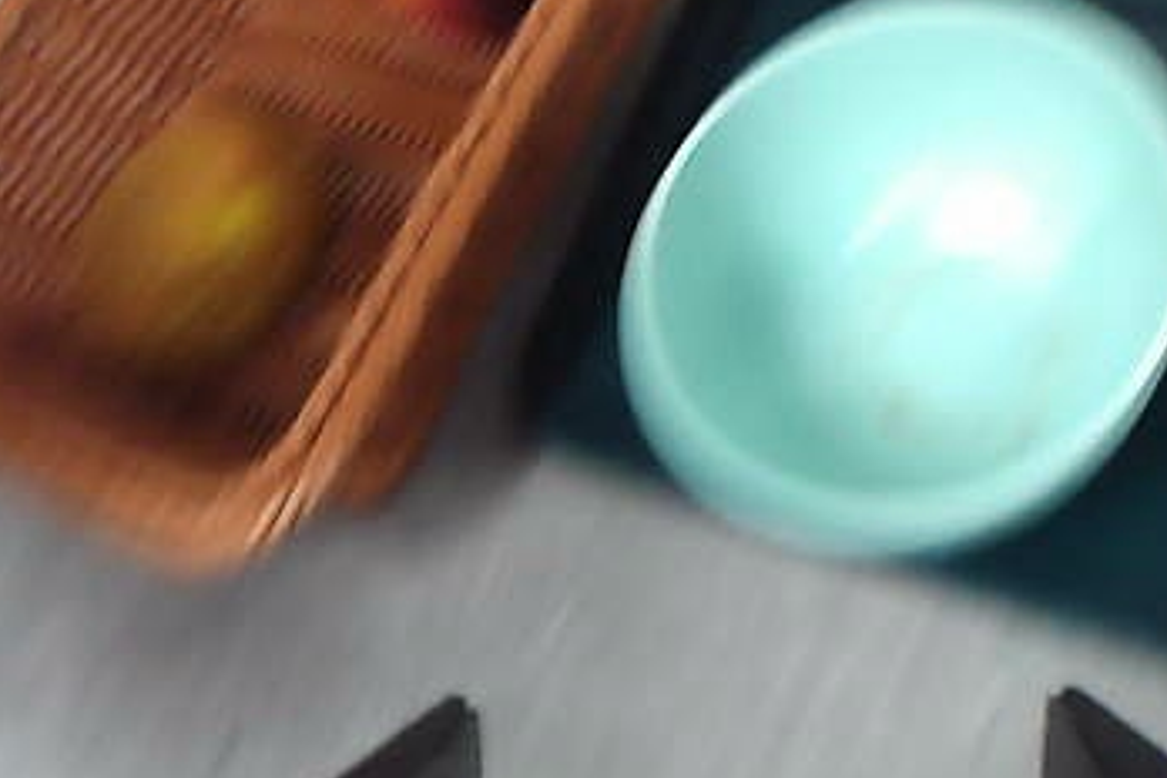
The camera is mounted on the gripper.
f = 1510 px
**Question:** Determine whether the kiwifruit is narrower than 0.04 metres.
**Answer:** no

